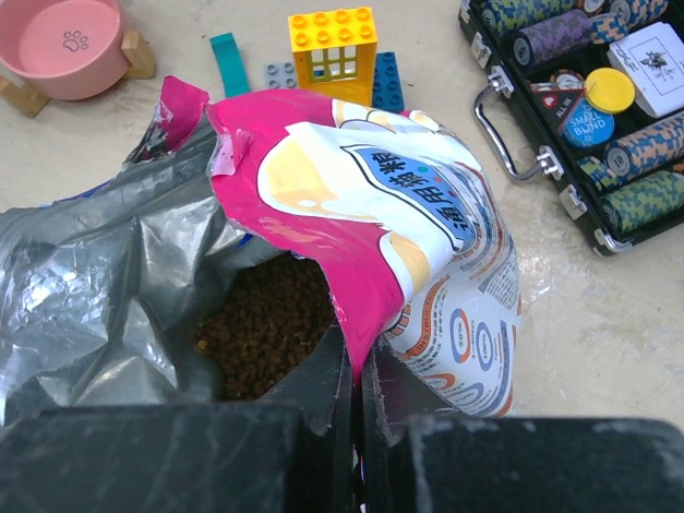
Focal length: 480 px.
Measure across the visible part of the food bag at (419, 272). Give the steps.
True size ≈ 14.6 cm
Endpoints: (272, 89), (511, 386)
Apparent size = √((511 - 272)² + (386 - 89)²) = 381 px
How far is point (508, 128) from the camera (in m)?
0.48
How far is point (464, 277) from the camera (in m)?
0.16
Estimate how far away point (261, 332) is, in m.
0.37
